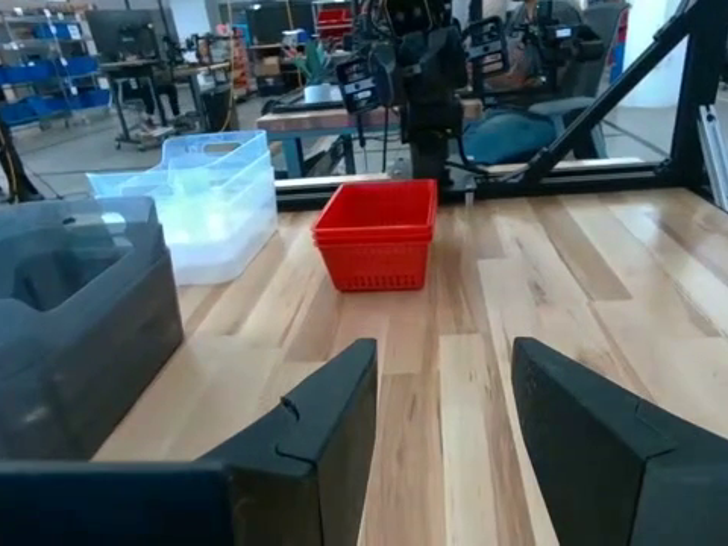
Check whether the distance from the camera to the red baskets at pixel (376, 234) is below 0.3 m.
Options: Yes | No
No
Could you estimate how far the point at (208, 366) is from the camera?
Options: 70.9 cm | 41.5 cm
41.5 cm
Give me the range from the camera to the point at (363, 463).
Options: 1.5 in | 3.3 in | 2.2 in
3.3 in
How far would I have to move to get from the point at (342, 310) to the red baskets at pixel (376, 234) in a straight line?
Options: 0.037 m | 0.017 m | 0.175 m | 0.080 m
0.080 m
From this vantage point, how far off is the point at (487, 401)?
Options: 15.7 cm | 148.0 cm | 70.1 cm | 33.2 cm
33.2 cm
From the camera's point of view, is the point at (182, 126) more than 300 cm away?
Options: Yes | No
Yes
